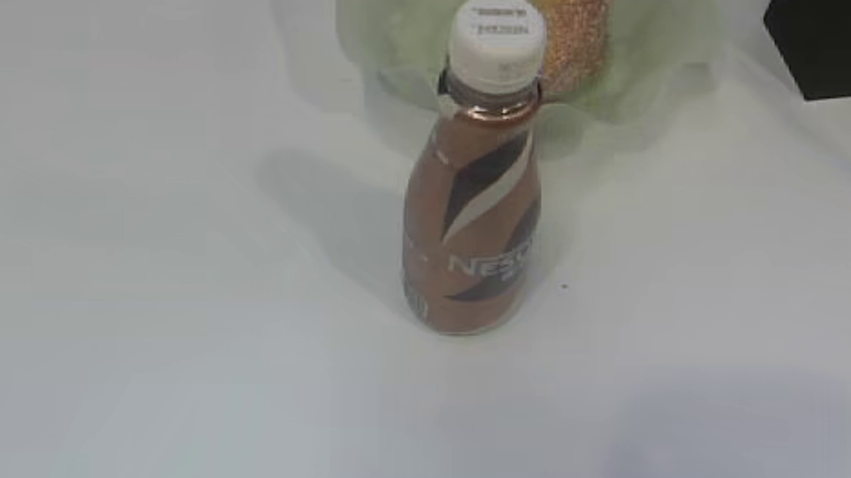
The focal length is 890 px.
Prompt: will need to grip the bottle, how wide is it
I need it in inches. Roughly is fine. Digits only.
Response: 2

